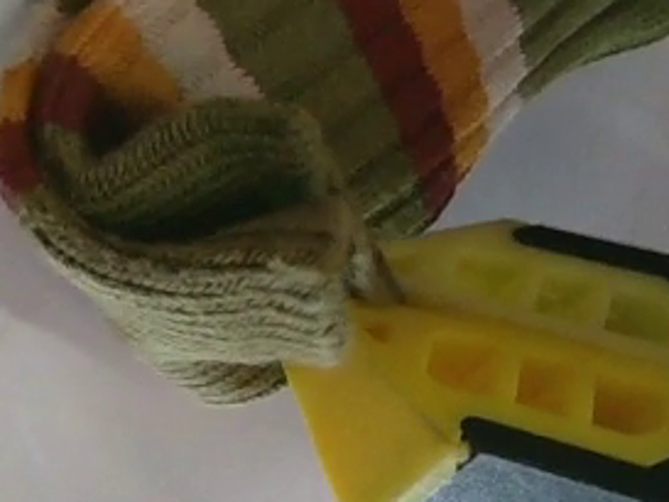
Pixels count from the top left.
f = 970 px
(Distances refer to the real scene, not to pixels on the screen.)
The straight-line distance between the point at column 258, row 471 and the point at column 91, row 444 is 61 mm.
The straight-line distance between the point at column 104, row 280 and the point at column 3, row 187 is 18 mm.
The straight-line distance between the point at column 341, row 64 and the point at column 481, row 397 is 56 mm.
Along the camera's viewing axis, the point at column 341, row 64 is 156 mm out.
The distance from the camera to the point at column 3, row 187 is 118 mm.
